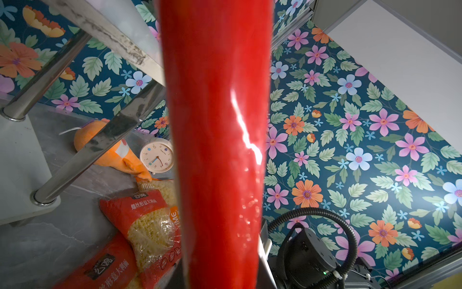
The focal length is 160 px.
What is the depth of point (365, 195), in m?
0.632
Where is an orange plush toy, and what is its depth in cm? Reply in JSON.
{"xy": [119, 158], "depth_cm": 44.3}
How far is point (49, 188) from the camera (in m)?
0.245
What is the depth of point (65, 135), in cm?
42.0
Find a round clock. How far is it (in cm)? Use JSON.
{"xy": [156, 154], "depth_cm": 59.8}
